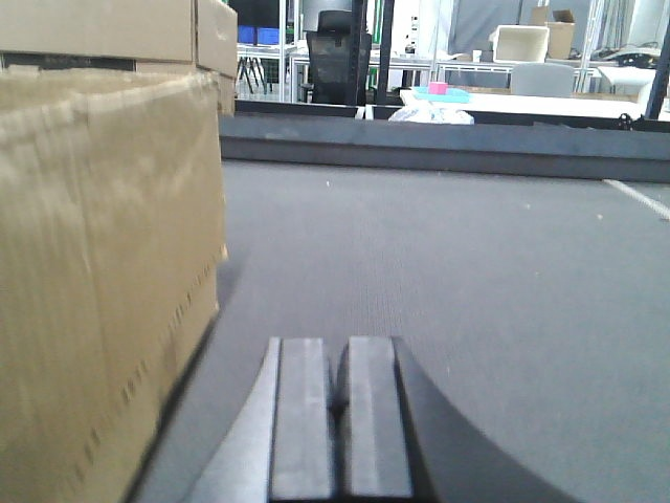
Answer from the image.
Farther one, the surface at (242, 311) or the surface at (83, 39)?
surface at (83, 39)

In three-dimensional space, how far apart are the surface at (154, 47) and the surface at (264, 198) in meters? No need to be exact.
0.36

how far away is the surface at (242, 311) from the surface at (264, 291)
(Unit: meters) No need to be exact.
0.04

